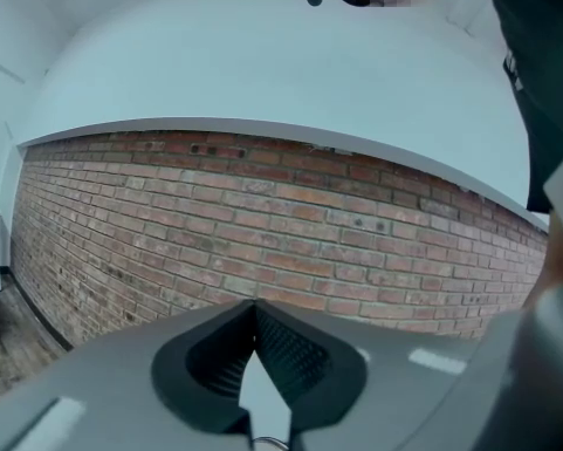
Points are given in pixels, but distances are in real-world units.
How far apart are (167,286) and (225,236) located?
301 mm

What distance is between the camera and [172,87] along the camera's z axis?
0.46 meters

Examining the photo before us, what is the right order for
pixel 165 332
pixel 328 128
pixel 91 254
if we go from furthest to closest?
pixel 91 254 → pixel 328 128 → pixel 165 332

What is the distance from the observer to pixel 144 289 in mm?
554

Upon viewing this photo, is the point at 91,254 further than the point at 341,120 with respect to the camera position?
Yes

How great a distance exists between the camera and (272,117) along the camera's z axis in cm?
45.4

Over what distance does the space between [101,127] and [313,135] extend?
2.997ft

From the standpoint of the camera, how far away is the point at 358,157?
0.59 m

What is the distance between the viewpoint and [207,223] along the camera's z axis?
576 millimetres

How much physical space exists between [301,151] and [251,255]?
399 mm

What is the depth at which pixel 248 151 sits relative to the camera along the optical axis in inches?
23.30

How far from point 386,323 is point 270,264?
481 millimetres

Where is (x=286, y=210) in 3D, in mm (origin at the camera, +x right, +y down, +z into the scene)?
(16, -50, 584)

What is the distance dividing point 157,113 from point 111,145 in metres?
0.43

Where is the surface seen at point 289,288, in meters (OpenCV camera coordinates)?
(0.030, 0.208, 0.570)

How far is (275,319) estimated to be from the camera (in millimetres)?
86

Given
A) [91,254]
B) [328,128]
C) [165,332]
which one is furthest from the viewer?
[91,254]

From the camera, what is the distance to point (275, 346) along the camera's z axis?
8.6 centimetres

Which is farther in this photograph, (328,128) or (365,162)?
(365,162)

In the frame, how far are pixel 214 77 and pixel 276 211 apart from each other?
0.51 metres

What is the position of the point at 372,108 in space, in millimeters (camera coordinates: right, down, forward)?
(291, -351, 460)

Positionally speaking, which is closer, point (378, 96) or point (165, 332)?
point (165, 332)

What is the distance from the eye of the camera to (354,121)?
18.00 inches
